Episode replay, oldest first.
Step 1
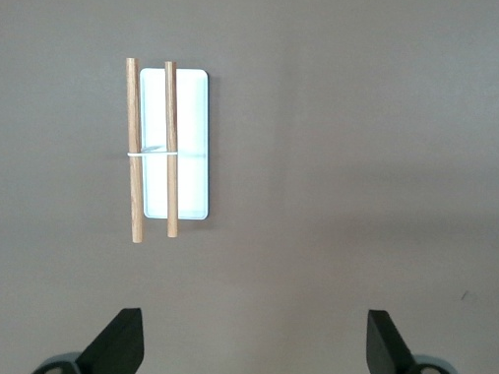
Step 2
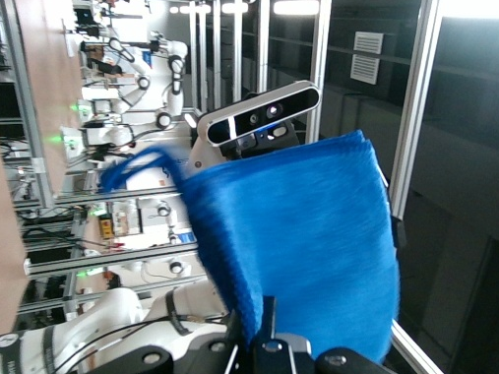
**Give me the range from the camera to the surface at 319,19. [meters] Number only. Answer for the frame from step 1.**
0.584

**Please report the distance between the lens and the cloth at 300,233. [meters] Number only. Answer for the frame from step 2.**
0.183

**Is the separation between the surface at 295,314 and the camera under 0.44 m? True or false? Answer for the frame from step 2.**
True.

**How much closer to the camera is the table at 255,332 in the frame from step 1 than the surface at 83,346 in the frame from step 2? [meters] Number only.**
0.225

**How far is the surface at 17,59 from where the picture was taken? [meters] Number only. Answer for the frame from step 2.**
1.873

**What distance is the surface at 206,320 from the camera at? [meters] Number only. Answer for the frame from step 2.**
0.929

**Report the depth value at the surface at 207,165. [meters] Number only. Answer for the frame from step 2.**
0.338

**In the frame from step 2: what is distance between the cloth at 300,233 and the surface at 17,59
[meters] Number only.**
2.118

